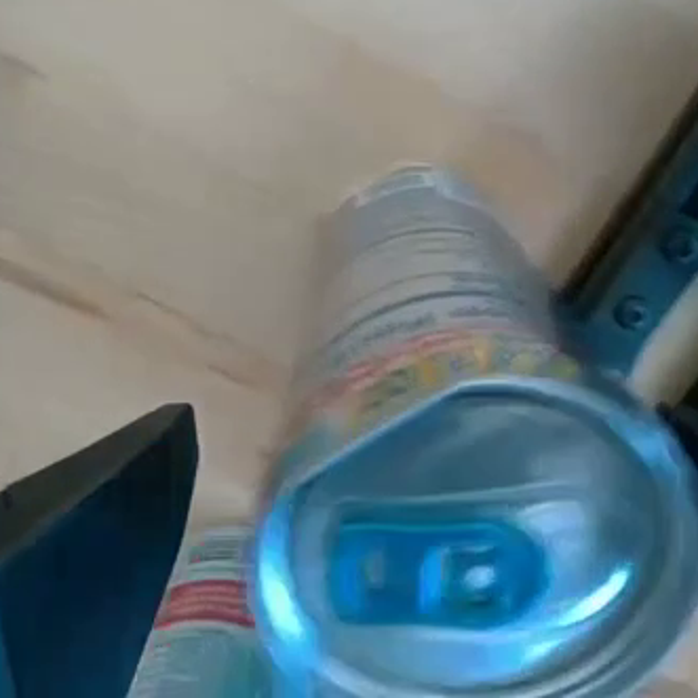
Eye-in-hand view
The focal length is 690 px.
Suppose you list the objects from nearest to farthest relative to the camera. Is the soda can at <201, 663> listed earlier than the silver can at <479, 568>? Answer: no
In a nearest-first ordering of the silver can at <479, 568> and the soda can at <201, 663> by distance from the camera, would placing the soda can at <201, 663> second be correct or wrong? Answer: correct
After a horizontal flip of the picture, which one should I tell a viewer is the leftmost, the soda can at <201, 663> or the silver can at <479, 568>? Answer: the silver can
